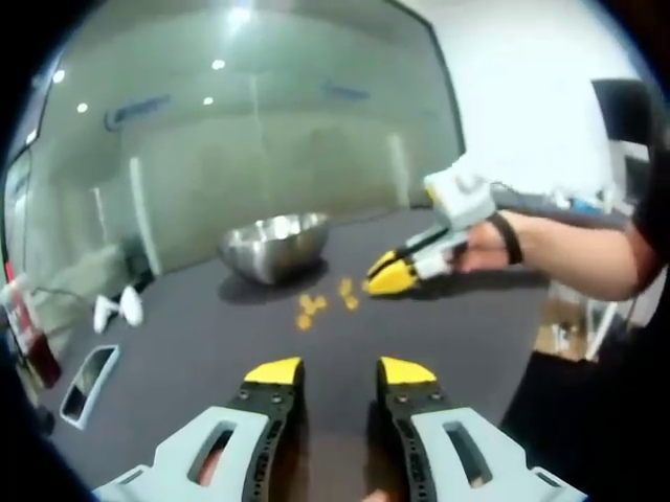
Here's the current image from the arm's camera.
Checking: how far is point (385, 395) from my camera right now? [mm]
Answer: 75 millimeters
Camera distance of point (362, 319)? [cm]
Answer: 23.8 centimeters
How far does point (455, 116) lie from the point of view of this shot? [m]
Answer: 1.053 meters
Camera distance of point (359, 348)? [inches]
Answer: 7.7 inches
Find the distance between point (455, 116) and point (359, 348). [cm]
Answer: 145.2 centimeters
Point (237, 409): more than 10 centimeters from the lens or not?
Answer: no
